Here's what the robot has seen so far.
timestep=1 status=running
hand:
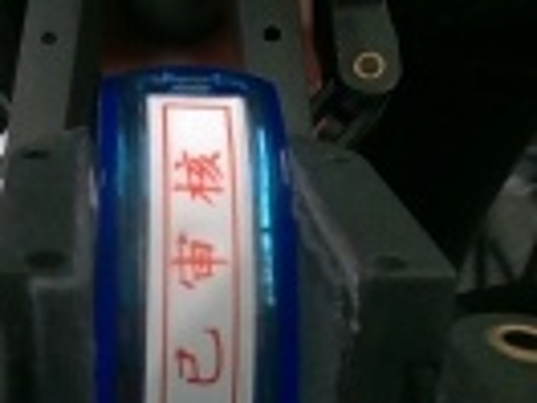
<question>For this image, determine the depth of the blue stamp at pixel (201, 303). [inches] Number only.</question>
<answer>4.1</answer>
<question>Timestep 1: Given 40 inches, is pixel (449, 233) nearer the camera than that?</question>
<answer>yes</answer>
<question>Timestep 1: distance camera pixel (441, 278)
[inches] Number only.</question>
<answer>3.5</answer>
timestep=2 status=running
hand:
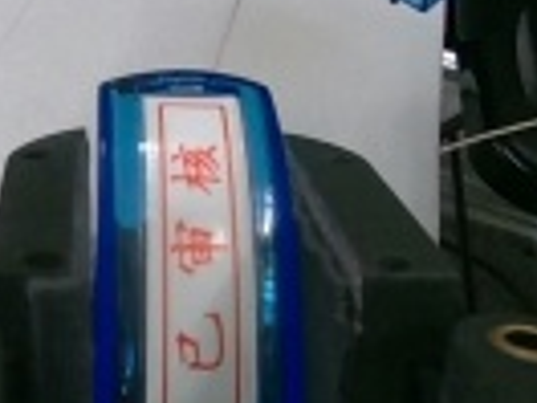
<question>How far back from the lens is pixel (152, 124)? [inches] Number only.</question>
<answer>4.2</answer>
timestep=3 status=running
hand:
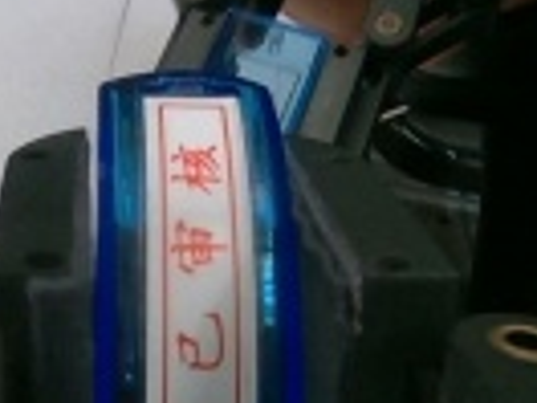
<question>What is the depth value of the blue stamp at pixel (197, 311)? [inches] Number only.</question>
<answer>3.8</answer>
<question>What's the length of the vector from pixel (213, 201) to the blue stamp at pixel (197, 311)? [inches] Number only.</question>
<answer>0.5</answer>
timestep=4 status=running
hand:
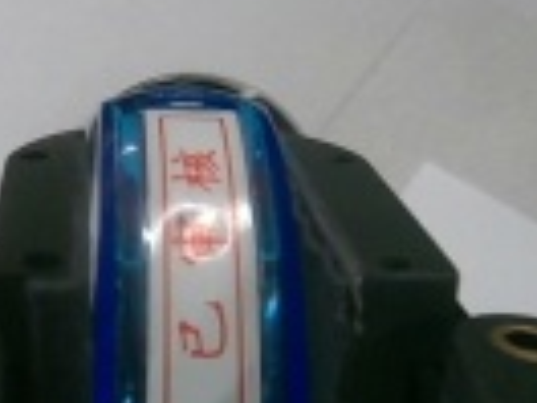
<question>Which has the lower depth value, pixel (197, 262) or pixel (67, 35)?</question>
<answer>pixel (197, 262)</answer>
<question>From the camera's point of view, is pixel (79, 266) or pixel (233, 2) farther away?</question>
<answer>pixel (233, 2)</answer>
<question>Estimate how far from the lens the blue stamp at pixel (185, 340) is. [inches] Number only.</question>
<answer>3.8</answer>
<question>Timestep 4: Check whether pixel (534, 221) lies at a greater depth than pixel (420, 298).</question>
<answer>yes</answer>
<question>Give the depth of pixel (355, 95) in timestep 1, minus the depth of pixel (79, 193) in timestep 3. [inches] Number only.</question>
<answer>2.5</answer>
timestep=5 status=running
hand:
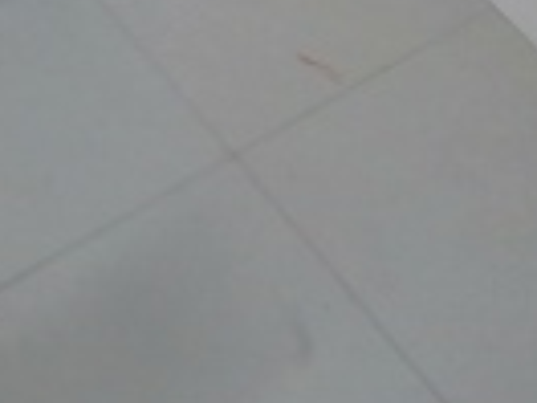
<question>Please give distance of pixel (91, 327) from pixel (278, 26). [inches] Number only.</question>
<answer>4.2</answer>
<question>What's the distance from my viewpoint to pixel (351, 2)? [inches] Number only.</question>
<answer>10.5</answer>
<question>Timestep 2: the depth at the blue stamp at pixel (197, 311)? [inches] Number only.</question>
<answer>3.8</answer>
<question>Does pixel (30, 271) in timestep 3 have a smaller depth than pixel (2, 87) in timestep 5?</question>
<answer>yes</answer>
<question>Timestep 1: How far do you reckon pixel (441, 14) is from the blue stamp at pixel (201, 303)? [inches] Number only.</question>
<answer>10.5</answer>
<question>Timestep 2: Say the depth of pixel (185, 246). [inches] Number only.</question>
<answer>3.9</answer>
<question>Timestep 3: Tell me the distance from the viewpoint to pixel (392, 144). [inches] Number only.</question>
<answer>35.6</answer>
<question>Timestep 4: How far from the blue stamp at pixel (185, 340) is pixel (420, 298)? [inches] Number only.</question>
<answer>1.0</answer>
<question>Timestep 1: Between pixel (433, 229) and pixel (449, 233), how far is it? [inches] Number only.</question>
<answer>0.4</answer>
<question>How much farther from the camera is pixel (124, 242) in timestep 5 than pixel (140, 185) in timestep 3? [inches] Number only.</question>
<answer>3.9</answer>
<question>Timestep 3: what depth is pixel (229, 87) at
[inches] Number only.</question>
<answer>4.4</answer>
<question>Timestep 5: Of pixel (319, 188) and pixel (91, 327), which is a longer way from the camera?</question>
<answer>pixel (319, 188)</answer>
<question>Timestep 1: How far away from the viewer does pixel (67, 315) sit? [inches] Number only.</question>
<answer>3.3</answer>
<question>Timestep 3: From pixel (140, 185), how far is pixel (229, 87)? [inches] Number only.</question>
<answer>0.7</answer>
